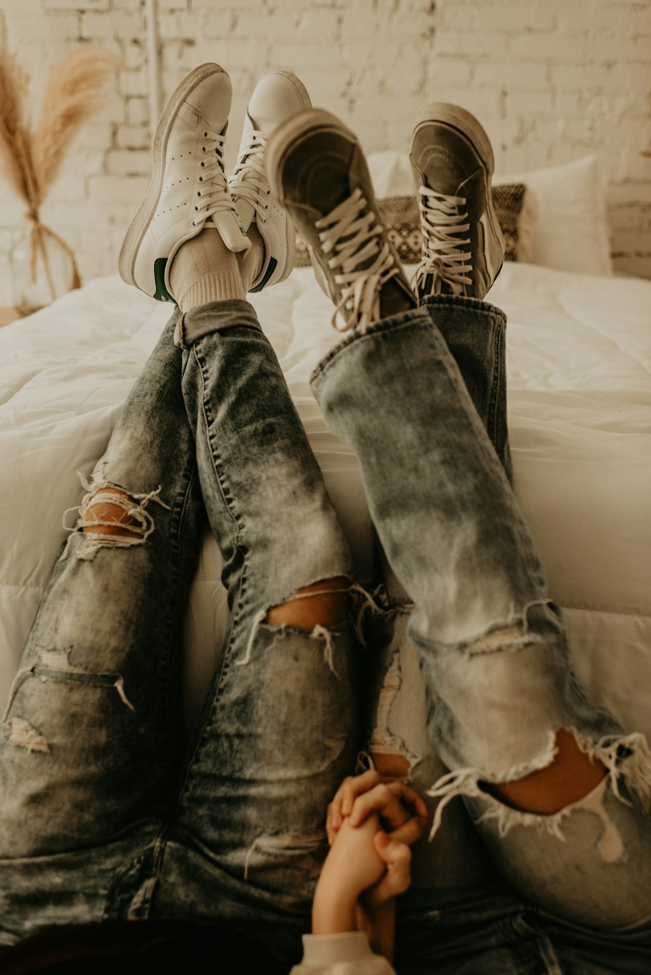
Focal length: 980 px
Measured side to side, is the white leather sneaker seen at <184, 183> larger than 200 millimeters? Write 1 for yes and 0 for no.
=> 0
What's the span of the patterned throw pillow seen at <410, 224> along its longest direction in millimeters? A rough figure will do.
=> 484
What's the distance between the white pillow seen at <556, 209> and the white shoelace seen at <351, 252> in millimeters? A rough figure will do.
=> 1575
I need the actual distance from the olive green high-top sneaker seen at <337, 217> to the white leather sneaker seen at <184, 183>, not the on-screen one. Give it in millimeters. A rough figure will do.
=> 379
